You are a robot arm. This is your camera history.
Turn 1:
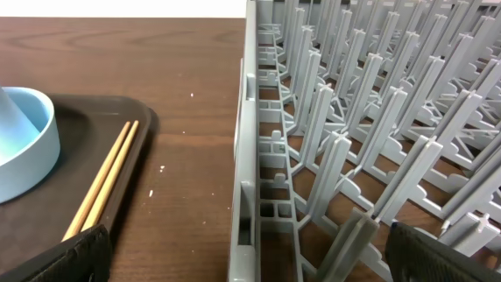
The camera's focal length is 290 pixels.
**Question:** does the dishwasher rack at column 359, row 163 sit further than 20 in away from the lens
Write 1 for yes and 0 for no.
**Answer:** 0

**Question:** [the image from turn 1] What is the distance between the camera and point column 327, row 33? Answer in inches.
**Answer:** 15.9

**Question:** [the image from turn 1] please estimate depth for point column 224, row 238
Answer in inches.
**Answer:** 8.5

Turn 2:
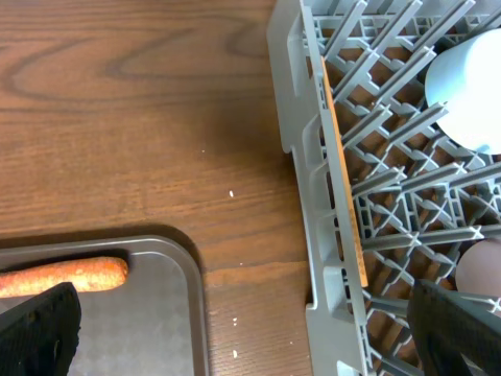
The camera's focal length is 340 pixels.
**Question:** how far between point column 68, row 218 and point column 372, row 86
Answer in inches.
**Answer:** 13.6

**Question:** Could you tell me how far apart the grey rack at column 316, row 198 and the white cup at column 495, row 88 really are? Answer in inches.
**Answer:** 7.1

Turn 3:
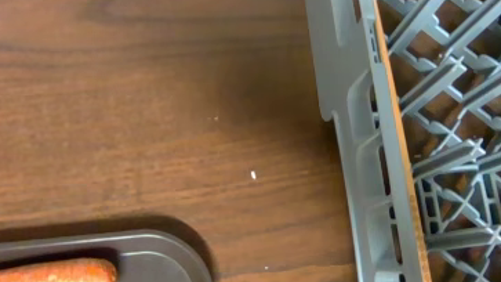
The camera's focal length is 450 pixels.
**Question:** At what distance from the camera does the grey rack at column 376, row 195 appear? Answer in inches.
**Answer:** 10.8

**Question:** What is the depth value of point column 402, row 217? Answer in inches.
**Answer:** 9.5

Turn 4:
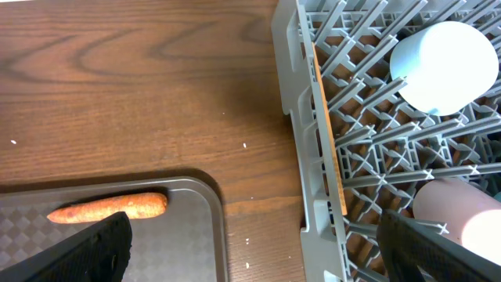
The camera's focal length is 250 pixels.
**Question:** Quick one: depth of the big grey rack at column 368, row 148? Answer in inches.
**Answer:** 13.4

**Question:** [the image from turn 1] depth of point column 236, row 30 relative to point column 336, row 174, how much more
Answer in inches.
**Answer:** 12.6

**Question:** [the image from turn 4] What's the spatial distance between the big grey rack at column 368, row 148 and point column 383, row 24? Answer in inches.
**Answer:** 7.8

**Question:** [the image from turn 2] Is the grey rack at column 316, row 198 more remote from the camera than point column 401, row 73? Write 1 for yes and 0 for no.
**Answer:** 0

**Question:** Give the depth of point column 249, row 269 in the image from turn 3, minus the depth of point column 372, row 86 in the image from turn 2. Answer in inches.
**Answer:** -2.1

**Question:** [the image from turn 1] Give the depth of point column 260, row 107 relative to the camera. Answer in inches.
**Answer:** 12.3

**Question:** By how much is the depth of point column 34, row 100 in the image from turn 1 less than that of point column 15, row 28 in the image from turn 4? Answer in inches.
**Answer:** 3.6

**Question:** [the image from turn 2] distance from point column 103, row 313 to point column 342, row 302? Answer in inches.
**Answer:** 8.2

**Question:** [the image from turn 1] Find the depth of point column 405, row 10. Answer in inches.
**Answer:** 16.6

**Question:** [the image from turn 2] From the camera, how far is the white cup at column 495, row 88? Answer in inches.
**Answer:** 11.6

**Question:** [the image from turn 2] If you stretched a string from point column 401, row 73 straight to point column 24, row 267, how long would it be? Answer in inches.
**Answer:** 15.9

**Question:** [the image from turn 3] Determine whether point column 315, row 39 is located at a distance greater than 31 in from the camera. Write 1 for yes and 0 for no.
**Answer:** 0

